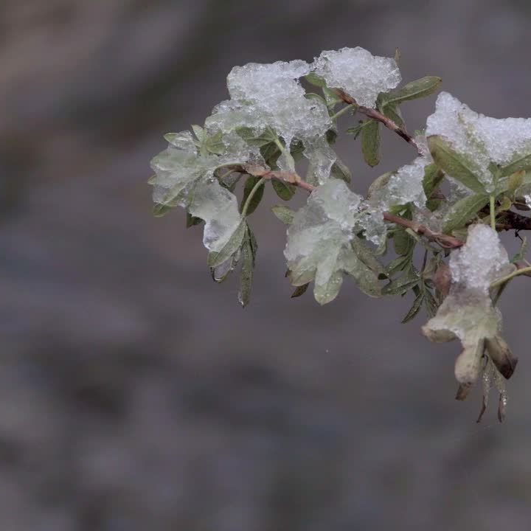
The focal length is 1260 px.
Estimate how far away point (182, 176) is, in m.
0.279
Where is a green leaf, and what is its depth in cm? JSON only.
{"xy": [327, 243], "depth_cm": 26.9}
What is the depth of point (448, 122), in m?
0.264
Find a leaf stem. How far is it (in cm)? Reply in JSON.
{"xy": [517, 273], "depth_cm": 24.8}
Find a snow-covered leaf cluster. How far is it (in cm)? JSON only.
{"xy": [391, 206], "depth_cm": 27.1}
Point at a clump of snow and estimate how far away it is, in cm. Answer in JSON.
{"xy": [493, 134], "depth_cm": 26.4}
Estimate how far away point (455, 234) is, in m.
0.267
